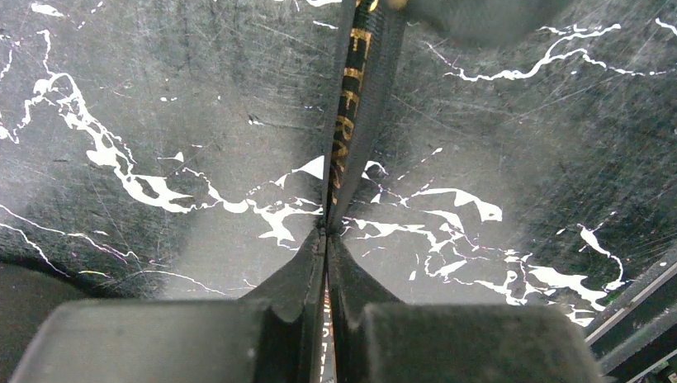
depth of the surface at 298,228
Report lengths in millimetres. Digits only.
148
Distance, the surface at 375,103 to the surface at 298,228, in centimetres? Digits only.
6.2
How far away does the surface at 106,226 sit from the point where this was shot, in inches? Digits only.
6.1
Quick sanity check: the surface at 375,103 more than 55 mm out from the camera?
yes
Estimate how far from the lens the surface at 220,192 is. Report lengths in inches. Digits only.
5.5
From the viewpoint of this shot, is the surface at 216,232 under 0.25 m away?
yes
